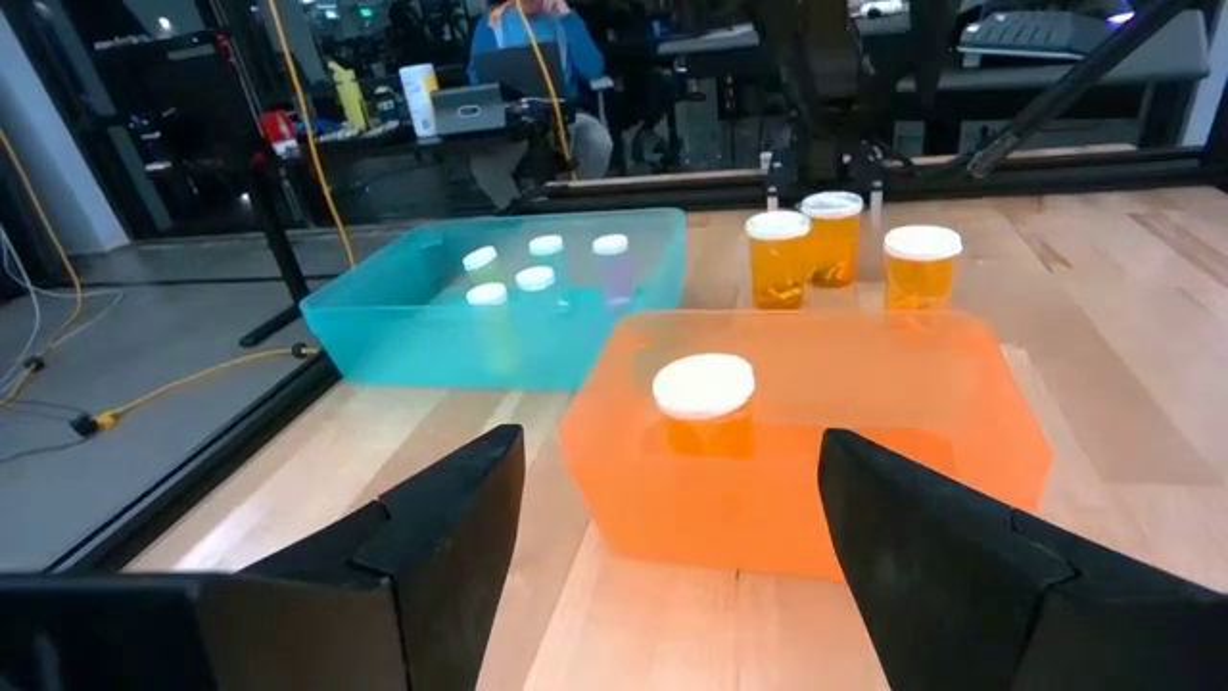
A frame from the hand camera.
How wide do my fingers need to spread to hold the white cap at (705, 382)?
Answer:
5 cm
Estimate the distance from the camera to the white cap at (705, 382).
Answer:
29 cm
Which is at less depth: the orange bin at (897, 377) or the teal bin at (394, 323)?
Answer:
the orange bin
